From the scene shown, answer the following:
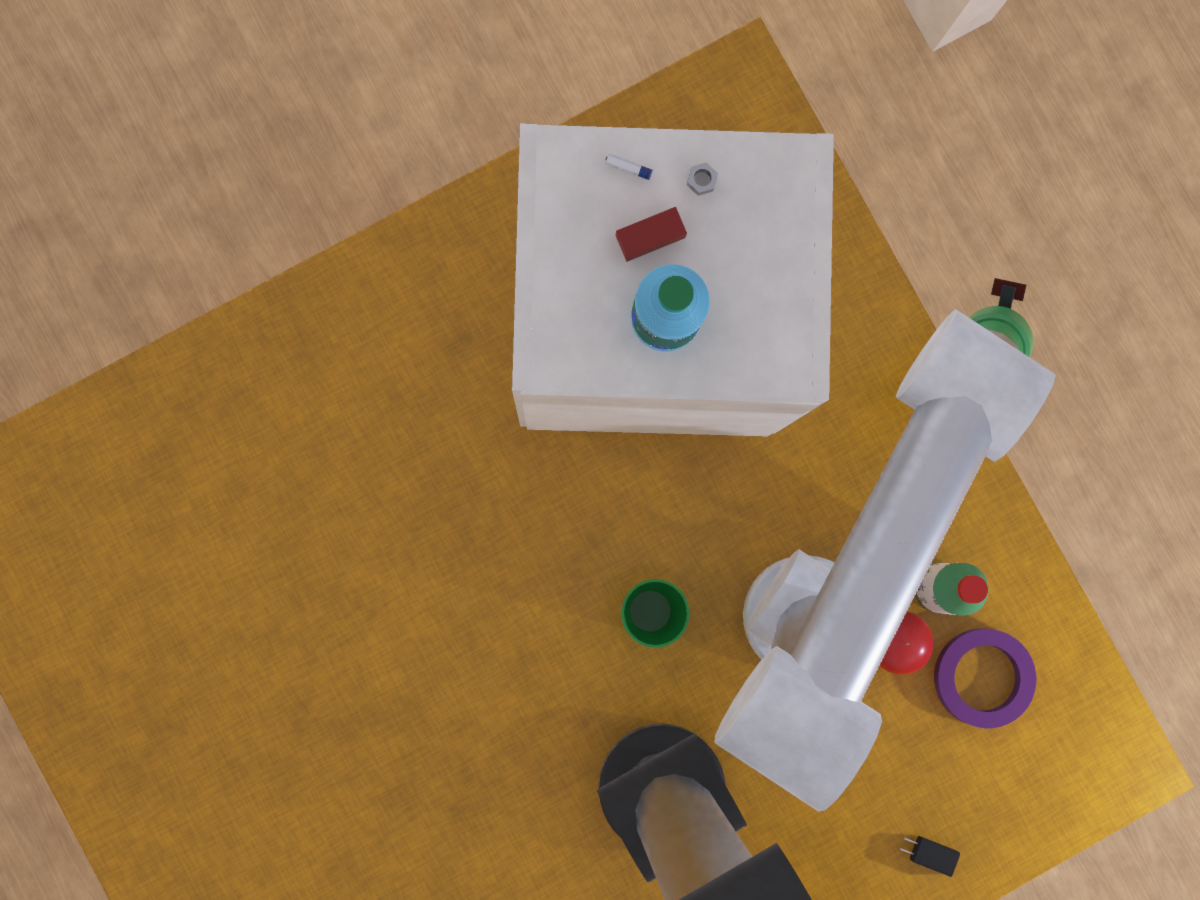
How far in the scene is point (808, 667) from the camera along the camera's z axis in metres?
1.606

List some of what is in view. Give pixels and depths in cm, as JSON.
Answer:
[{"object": "block", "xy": [651, 234], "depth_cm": 161.7}, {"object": "battery", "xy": [629, 166], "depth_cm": 163.4}]

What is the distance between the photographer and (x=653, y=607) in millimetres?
2015

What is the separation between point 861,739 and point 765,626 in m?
0.318

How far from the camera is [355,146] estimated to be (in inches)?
110.17

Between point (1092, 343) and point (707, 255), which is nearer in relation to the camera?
point (707, 255)

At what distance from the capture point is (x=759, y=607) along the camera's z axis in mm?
1931

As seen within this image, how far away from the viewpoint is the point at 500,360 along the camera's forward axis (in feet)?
6.674

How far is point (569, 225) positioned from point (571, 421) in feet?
1.052

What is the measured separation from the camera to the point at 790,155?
164.9 cm

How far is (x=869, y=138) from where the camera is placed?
2.822 meters

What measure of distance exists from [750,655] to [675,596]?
0.438 feet

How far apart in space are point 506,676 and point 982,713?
546 millimetres

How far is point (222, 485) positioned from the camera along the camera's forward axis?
201.6cm

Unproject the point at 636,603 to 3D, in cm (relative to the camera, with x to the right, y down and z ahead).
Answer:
(4.2, 17.7, 201.5)

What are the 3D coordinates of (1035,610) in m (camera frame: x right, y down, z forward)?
(0.506, 0.186, 2.031)

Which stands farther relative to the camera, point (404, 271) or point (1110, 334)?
point (1110, 334)
